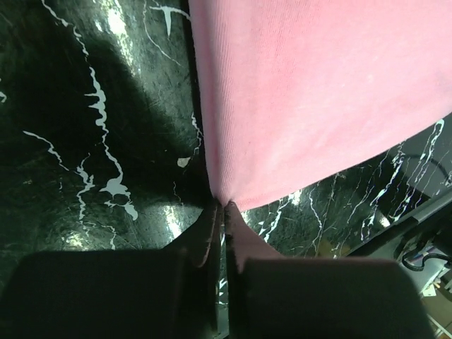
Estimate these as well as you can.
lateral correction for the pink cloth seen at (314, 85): right
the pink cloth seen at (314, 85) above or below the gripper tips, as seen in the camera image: above
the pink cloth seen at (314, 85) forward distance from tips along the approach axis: 4.0 cm
